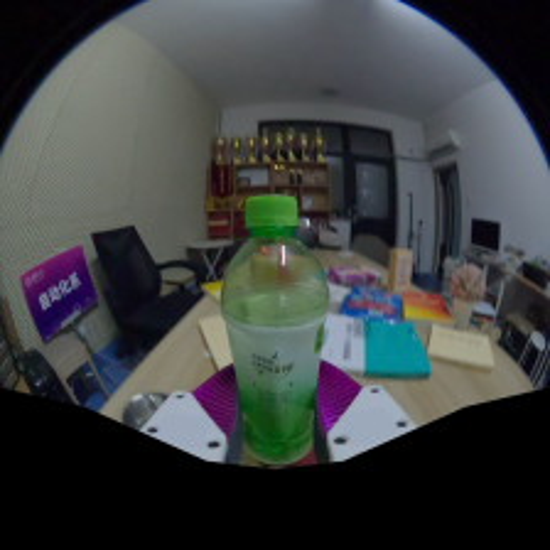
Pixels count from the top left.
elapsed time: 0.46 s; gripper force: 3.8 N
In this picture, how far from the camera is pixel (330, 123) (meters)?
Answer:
Pixel (330, 123) sits about 2.73 meters away.
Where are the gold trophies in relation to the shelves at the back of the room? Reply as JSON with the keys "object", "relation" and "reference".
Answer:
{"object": "gold trophies", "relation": "on top of", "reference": "shelves"}
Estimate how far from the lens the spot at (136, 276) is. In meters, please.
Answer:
1.17 meters from the camera.
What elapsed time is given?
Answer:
The elapsed time is 0.46 s.
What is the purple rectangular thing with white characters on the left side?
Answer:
A sign on a stand
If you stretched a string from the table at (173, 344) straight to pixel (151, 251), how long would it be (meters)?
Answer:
Best guess: 1.74 meters.
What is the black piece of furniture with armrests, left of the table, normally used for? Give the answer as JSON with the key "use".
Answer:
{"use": "sitting on"}
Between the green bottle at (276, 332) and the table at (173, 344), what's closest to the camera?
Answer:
The green bottle, by the look of it.
